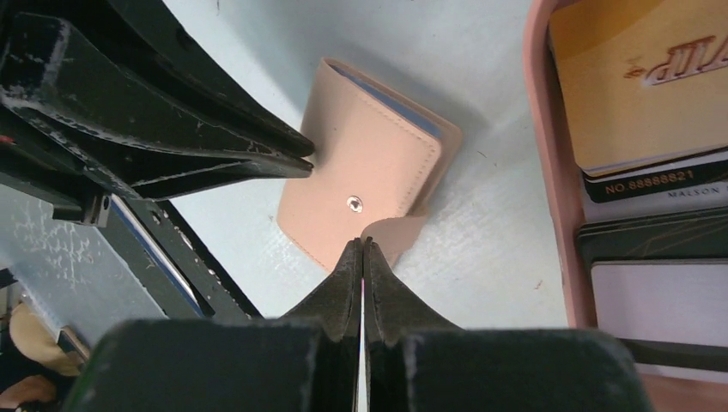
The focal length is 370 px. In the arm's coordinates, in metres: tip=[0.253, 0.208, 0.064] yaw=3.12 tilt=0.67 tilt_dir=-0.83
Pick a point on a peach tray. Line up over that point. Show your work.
Peach tray: pixel (676, 394)
Spot straight below the gripper: (387, 225)
Gap right in the picture ≈ 0.125 m
Gap up in the picture ≈ -0.057 m
Picture right, in the arm's axes = (cos(yaw), sin(yaw)) = (cos(3.12), sin(3.12)) = (-1.000, 0.022)
Picture up, in the arm's axes = (-sin(yaw), cos(yaw)) = (-0.022, -1.000)
Move = gap right × picture right + gap up × picture up = 0.125 × (-1.000, 0.022) + (-0.057) × (-0.022, -1.000) = (-0.124, 0.060) m
New position = tip + move = (0.253, 0.208) + (-0.124, 0.060) = (0.129, 0.268) m
Length of the move = √((-0.124)² + 0.060²) = 0.138 m
Already lined up (within 0.02 m)? 0.138 ≥ 0.02, so no
